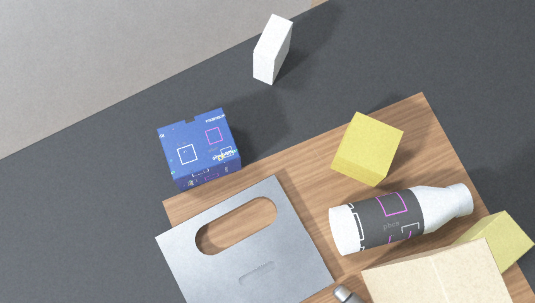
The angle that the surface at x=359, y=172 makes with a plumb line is 0 deg.
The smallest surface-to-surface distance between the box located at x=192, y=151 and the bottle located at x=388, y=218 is 3.6in.
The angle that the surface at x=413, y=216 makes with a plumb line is 74 deg.
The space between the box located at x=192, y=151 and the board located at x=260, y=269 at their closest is 0.8in.
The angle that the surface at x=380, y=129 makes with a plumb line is 90 deg.
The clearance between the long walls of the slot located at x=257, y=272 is 0.3in.
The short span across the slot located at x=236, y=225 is 1.2in.
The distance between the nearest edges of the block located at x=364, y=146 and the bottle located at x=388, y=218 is 0.5in.
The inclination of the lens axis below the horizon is 74 deg.
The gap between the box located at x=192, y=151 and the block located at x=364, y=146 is 3.4in.
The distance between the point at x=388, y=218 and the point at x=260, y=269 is 4.9in.
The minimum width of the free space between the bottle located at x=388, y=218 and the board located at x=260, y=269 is 0.7in.
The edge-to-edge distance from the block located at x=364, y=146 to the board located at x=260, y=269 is 2.1in.
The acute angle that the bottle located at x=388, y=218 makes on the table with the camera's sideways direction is 14 deg.
